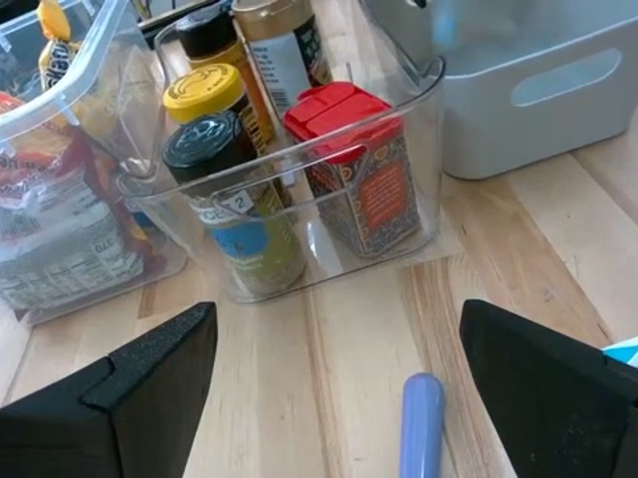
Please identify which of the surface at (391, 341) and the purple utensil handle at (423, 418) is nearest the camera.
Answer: purple utensil handle at (423, 418)
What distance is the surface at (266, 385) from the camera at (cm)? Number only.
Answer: 22.9
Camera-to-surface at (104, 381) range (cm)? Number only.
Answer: 6.5
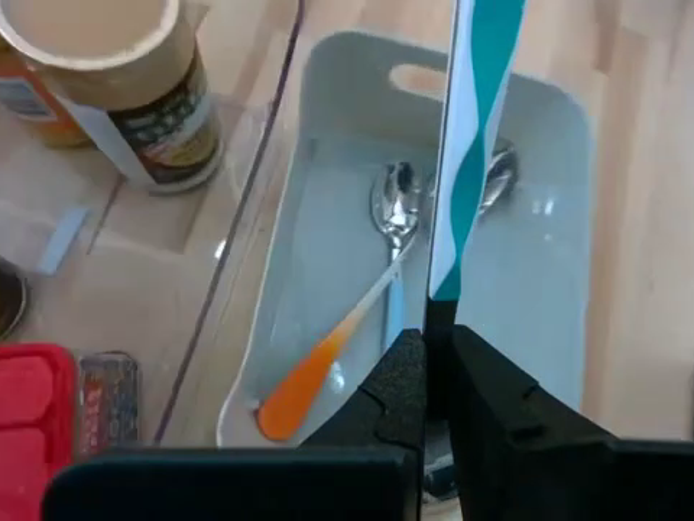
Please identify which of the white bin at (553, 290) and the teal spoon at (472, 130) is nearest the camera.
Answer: teal spoon
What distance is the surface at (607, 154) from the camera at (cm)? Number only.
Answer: 29.3
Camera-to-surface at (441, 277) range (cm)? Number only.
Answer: 9.5
